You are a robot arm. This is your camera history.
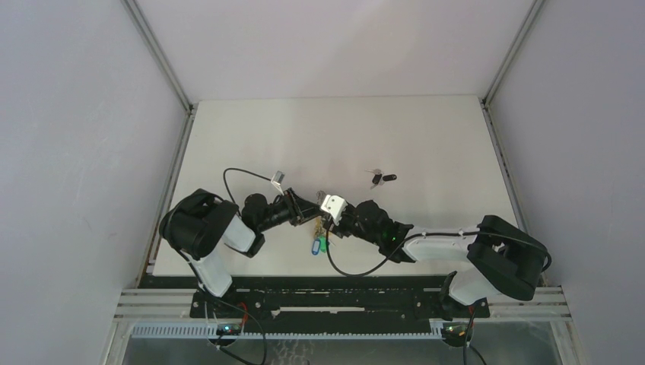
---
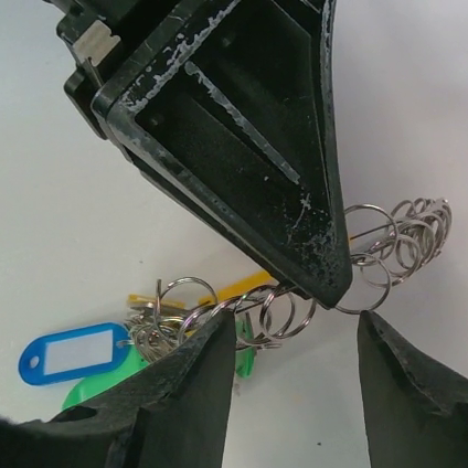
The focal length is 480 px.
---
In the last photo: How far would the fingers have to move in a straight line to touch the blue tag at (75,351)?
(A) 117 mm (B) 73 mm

(A) 117 mm

